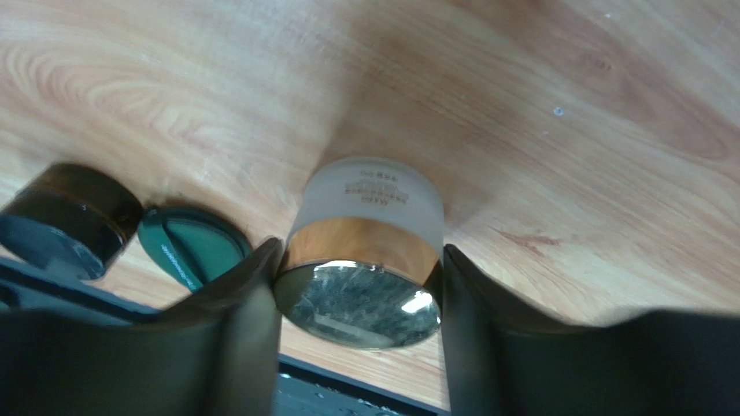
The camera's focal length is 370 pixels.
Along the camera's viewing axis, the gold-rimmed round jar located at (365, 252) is 107 mm out.
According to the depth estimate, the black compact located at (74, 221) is 147 mm from the camera.
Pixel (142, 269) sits 220 mm from the camera.
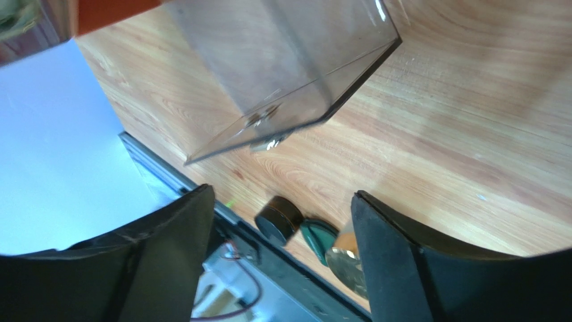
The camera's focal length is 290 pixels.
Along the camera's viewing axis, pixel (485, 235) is 167 mm out.
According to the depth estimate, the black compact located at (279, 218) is 291 mm from the camera.
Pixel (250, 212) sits 404 mm from the camera.
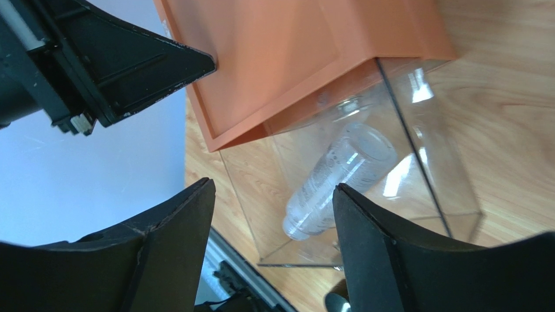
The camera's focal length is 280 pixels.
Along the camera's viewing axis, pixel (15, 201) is 459 mm out.
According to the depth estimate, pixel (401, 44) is 154 mm from the camera.
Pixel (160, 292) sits 83 mm from the camera.
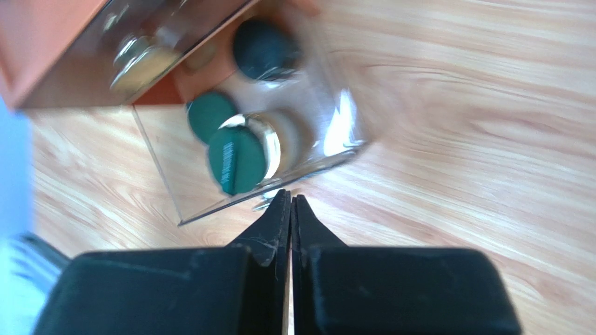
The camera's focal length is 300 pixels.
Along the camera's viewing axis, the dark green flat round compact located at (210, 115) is 287 mm out.
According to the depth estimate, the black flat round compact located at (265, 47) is 226 mm from the camera.
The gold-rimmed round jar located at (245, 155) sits 216 mm from the camera.
